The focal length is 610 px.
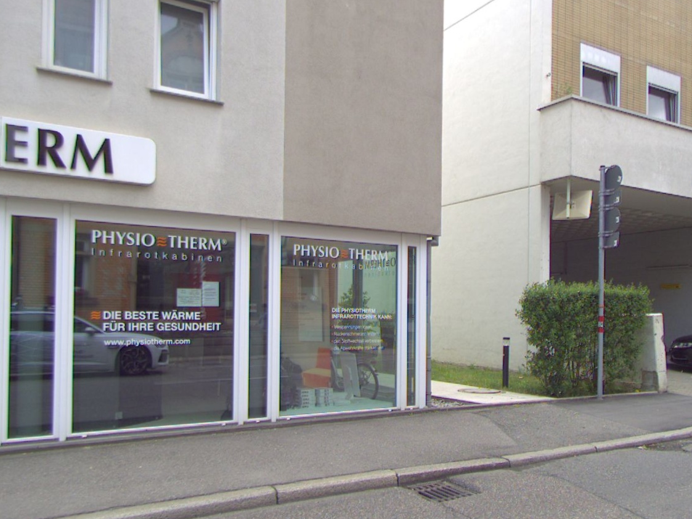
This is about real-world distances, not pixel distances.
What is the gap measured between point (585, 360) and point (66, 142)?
923cm

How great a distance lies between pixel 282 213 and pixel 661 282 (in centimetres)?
1650

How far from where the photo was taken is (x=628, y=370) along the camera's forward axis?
10.7m

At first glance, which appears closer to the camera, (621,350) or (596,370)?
(621,350)

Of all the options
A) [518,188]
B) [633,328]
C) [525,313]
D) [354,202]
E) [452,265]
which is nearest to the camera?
[354,202]

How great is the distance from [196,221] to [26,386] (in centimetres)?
259

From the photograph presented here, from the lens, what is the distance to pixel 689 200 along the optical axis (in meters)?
15.9

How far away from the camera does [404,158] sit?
8952 mm

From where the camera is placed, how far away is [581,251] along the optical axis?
22.9 metres

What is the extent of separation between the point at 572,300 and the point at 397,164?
3.66 metres

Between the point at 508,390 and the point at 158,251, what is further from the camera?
the point at 508,390

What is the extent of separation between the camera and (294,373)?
9.20m

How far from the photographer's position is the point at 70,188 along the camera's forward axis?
670cm

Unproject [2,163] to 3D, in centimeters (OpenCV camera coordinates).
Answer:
(-349, -93, 631)

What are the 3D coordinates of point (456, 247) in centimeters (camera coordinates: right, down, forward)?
(288, -29, 1580)

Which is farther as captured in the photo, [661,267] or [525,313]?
[661,267]

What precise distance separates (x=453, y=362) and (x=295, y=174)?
8.28 metres

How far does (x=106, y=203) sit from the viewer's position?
7031 mm

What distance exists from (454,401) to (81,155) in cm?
571

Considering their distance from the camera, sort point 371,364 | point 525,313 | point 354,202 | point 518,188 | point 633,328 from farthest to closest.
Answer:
1. point 518,188
2. point 633,328
3. point 525,313
4. point 371,364
5. point 354,202

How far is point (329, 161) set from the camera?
831cm

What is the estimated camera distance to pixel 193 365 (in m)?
14.9

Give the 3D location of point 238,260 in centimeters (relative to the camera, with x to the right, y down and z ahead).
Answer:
(-136, 2, 776)
